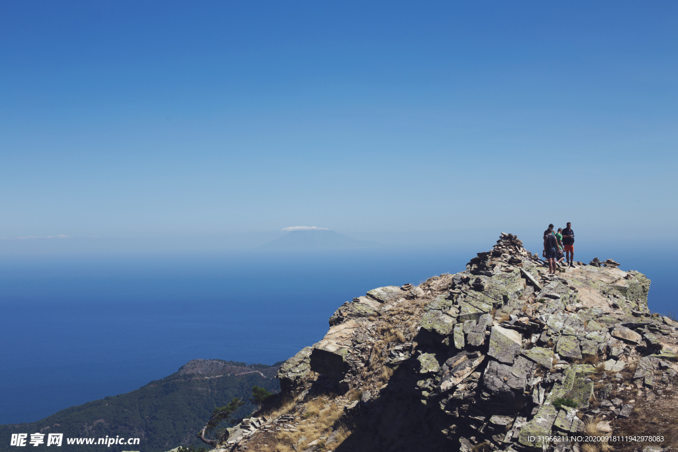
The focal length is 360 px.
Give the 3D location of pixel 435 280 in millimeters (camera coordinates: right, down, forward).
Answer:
(7981, 4522, 30000)

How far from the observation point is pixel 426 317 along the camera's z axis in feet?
60.6

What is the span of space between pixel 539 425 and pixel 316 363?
611 inches

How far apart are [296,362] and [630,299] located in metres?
24.3

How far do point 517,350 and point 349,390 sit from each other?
1163cm

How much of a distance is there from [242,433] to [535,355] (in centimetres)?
1851

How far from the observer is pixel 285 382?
28.0 metres

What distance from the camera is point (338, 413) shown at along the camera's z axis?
68.7 ft

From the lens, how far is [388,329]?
2439 centimetres

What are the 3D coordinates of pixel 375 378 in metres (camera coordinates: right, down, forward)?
(2.17, 8.99, 21.53)

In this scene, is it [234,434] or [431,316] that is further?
[234,434]

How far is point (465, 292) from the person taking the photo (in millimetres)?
20078

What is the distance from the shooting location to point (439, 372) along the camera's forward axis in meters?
15.1

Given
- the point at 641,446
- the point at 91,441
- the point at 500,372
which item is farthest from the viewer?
the point at 91,441

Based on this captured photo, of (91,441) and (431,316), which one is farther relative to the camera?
(91,441)

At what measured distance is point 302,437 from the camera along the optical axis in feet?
65.9

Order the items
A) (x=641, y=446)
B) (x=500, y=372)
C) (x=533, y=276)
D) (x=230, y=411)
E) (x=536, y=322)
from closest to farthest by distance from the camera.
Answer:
(x=641, y=446) → (x=500, y=372) → (x=536, y=322) → (x=533, y=276) → (x=230, y=411)

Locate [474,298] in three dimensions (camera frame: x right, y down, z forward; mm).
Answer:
(7068, 3802, 19031)

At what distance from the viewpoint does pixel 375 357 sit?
2280 cm

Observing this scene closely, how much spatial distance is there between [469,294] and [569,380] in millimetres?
7011

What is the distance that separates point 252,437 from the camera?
71.8ft

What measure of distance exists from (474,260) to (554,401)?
13.7 meters
